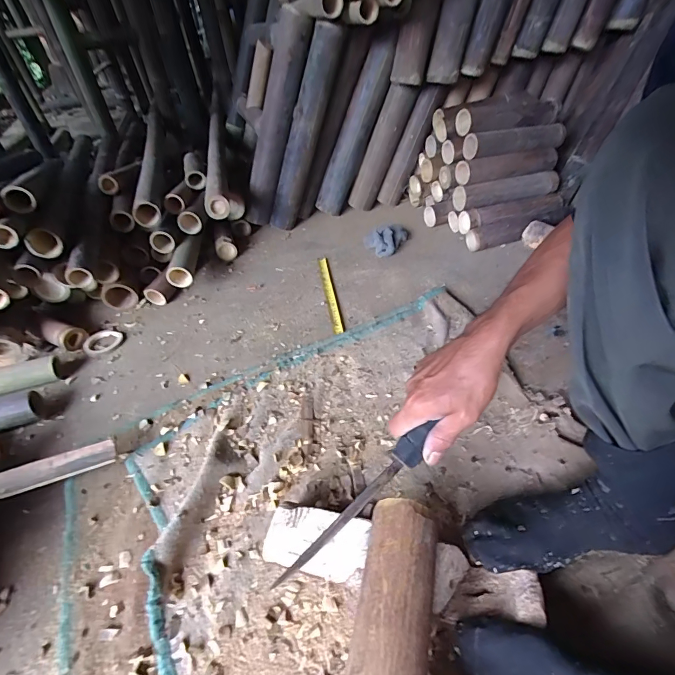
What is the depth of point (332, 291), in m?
0.917
